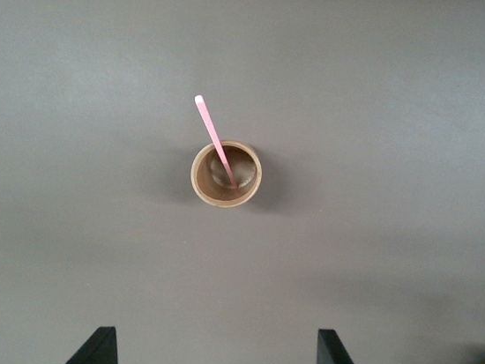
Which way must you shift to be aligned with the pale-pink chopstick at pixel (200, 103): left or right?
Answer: left
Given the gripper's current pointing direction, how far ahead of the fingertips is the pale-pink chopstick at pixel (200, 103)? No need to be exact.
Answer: 17 cm
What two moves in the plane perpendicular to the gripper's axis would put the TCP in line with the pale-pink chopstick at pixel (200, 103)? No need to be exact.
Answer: left: 3 cm / up: 14 cm
